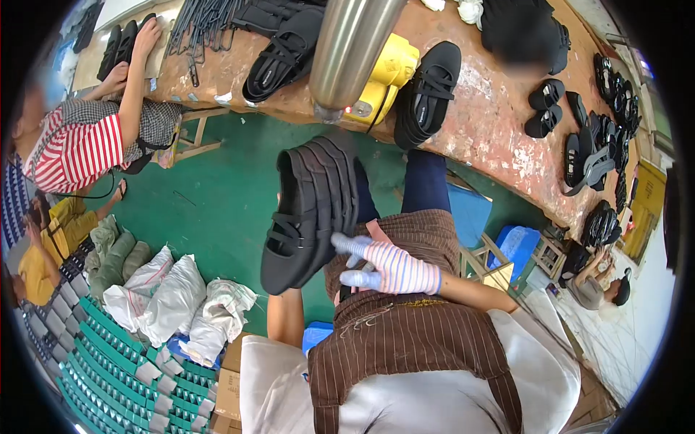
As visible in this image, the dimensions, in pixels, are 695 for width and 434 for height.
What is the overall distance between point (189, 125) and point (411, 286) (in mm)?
1438

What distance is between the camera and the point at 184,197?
1.268m

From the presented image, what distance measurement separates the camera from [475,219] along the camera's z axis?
2.645 ft

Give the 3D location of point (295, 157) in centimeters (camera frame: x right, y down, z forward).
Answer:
(-6.7, -8.7, 30.9)

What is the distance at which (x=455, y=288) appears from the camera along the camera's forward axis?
278 millimetres

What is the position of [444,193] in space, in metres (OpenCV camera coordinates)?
(0.308, -0.075, 0.619)

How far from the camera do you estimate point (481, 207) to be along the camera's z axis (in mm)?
806

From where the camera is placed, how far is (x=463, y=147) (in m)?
0.545

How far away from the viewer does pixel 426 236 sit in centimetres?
49.2

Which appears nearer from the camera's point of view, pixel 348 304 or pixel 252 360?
pixel 252 360

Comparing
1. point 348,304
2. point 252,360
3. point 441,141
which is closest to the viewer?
point 252,360

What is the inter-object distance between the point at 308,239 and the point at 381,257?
109 mm

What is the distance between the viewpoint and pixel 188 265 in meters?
1.431

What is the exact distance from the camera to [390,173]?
129.4 cm

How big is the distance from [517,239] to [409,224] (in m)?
1.652

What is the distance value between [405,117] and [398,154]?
819 mm

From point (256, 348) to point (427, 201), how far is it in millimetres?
560

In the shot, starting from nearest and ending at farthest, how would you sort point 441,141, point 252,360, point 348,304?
point 252,360
point 348,304
point 441,141

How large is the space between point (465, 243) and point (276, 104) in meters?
0.859

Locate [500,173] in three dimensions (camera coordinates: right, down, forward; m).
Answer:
(0.512, -0.144, 0.576)

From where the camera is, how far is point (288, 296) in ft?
1.261

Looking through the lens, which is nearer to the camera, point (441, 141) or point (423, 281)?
point (423, 281)
